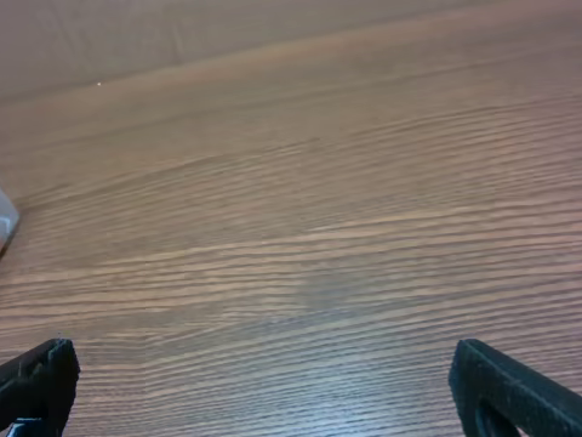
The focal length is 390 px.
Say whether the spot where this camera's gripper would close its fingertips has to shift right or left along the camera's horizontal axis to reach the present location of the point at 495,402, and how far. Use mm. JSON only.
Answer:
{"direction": "right", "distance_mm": 48}

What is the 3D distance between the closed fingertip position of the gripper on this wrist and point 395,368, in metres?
0.158

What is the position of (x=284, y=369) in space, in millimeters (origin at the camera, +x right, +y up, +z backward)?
(-4, -90, -235)

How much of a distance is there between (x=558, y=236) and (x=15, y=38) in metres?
0.689

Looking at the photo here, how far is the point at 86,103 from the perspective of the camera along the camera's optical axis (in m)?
0.530

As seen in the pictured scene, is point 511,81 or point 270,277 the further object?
point 511,81

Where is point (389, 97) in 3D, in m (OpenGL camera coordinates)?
(0.104, 0.128, -0.427)

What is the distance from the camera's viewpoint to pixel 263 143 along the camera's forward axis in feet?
1.314

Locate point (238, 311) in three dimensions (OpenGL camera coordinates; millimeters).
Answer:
(-36, -63, -268)

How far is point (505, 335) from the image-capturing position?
234 millimetres

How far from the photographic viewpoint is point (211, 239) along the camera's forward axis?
1.039 ft

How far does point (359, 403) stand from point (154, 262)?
7.24 inches

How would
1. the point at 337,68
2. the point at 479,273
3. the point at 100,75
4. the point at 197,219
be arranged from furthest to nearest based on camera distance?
the point at 100,75 > the point at 337,68 > the point at 197,219 > the point at 479,273

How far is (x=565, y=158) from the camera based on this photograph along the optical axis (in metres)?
0.328

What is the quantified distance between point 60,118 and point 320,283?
0.451 metres

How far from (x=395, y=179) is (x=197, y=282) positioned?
18.3 centimetres

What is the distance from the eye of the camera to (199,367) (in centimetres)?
24.2

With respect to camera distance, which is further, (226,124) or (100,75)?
(100,75)

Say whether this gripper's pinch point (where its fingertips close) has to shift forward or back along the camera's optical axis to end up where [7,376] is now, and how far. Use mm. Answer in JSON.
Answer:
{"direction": "back", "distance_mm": 26}

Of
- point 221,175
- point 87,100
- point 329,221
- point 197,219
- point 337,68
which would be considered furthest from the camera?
point 87,100

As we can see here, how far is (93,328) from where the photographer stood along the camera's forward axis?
0.271 meters

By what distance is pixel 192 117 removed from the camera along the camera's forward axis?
460mm

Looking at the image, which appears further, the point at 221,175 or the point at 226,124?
the point at 226,124

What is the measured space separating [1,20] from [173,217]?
17.64 inches

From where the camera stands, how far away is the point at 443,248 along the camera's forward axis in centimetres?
28.2

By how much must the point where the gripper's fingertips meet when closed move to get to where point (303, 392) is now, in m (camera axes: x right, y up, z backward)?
(0.015, -0.064, -0.130)

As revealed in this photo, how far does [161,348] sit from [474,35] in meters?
0.500
